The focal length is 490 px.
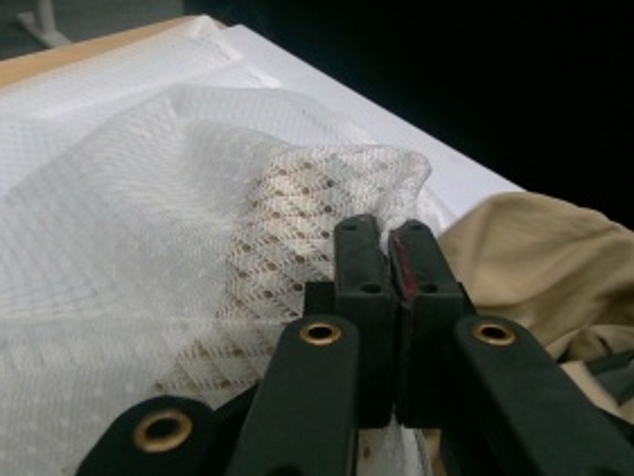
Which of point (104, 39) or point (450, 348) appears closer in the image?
point (450, 348)

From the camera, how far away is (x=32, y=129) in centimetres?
31.3

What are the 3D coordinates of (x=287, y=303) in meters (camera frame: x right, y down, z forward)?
(-0.008, 0.018, 0.139)

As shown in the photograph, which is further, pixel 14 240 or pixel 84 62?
pixel 84 62

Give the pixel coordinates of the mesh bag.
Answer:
(192, 208)

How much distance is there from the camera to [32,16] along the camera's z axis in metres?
1.524

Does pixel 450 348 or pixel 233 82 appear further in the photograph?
pixel 233 82

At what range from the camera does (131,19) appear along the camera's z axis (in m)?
1.655

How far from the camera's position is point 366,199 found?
14.5cm

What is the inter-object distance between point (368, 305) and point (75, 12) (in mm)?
1877

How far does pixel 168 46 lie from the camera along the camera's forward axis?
0.398 meters

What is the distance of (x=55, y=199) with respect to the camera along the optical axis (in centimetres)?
26.4

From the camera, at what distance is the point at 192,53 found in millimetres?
404

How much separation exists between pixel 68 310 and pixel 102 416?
0.269 feet

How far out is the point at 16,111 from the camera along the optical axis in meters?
0.320

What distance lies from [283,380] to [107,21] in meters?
1.847

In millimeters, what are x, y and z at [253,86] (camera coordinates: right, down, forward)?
(-52, -125, 400)
